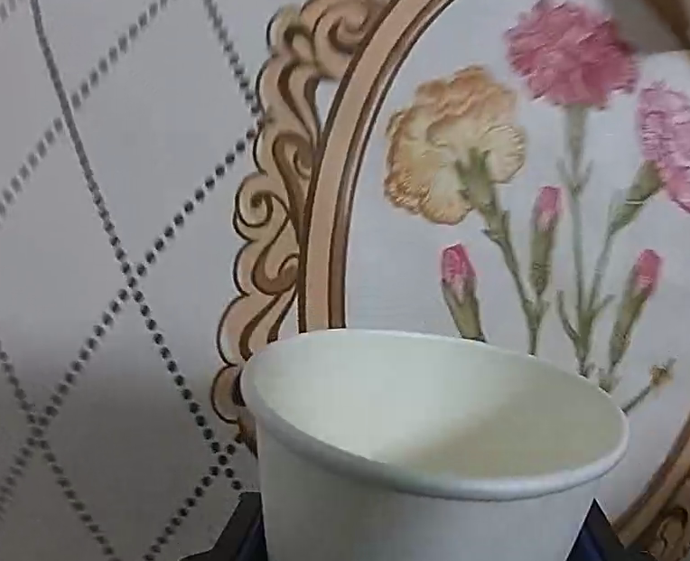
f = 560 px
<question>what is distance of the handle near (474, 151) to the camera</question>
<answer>I don't see a handle.</answer>
